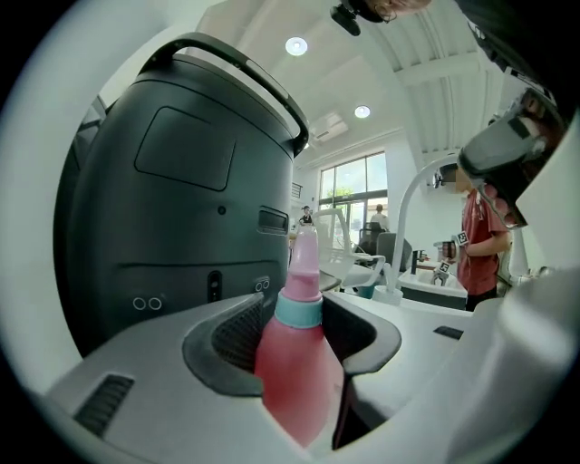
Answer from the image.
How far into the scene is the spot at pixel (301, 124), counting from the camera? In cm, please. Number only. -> 33.8
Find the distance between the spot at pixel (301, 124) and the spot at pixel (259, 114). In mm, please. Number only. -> 127
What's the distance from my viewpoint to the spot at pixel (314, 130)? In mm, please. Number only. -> 4950
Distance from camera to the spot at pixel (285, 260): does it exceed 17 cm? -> Yes
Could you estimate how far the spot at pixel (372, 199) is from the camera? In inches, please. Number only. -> 189.4
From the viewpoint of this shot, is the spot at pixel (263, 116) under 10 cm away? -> No
